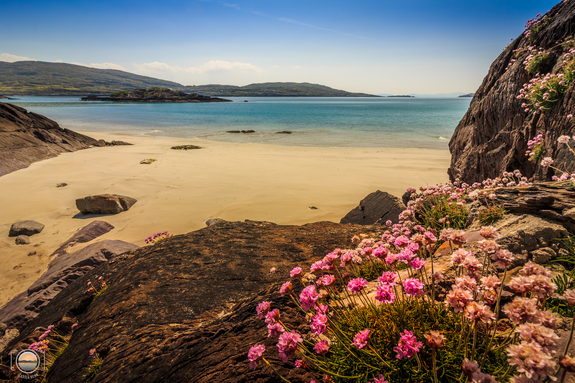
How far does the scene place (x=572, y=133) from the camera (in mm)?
4738

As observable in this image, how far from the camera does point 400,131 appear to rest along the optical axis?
3600 centimetres

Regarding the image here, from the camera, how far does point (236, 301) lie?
3398 millimetres

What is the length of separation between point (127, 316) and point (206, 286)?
969mm

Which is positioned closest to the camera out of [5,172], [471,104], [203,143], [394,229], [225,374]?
[225,374]

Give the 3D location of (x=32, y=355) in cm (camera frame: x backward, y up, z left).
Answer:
(-332, -209, 325)

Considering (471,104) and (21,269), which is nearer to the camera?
(21,269)

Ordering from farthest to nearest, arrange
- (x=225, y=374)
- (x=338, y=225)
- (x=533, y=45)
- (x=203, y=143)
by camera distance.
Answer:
(x=203, y=143)
(x=533, y=45)
(x=338, y=225)
(x=225, y=374)

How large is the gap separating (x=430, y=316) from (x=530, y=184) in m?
3.48

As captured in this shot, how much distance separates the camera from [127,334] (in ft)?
9.11

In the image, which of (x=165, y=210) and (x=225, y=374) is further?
(x=165, y=210)

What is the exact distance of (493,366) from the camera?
66.1 inches

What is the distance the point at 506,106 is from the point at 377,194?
4.42 metres

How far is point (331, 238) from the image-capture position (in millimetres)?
4844

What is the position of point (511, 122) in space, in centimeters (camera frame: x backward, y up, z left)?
(-702, 185, -602)

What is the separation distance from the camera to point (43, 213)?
29.2ft

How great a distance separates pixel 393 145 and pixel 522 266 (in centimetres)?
2447

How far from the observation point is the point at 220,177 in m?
12.6

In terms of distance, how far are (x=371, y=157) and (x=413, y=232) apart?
13969 mm

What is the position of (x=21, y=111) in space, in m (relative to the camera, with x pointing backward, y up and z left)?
(-19.30, 5.95, 19.68)

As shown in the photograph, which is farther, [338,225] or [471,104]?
[471,104]

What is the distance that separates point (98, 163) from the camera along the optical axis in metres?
15.0

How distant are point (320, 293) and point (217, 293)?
1.91m
